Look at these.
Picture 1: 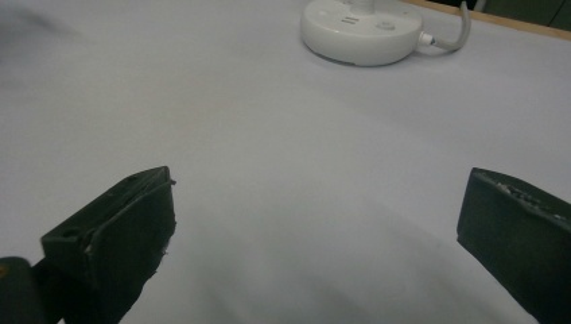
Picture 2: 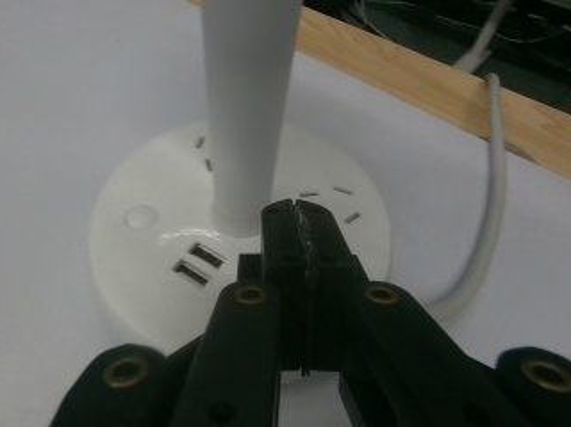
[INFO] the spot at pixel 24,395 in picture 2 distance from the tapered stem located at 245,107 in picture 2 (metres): 0.125
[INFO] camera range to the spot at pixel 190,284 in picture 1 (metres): 0.132
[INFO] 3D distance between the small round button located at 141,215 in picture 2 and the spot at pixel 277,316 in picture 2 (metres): 0.094
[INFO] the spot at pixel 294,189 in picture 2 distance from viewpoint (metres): 0.159
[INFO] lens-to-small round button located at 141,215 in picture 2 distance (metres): 0.143
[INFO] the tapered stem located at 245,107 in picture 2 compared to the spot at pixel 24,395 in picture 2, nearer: tapered stem located at 245,107 in picture 2
